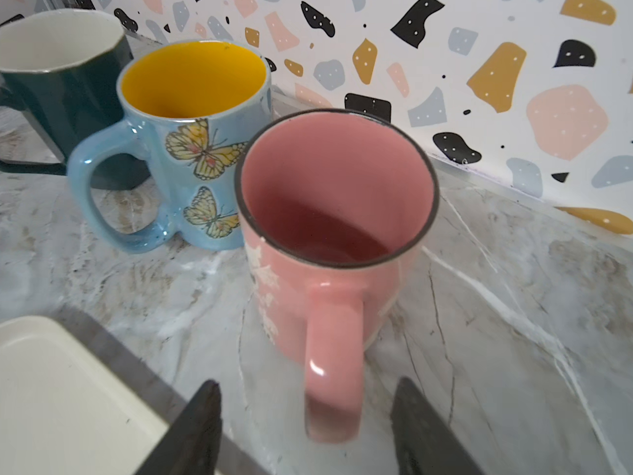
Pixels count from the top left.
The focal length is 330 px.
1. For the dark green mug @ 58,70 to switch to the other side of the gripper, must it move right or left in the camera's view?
Right.
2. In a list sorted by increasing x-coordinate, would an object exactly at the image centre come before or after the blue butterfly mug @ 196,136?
After.
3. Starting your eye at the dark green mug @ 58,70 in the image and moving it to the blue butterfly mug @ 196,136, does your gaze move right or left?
Right.
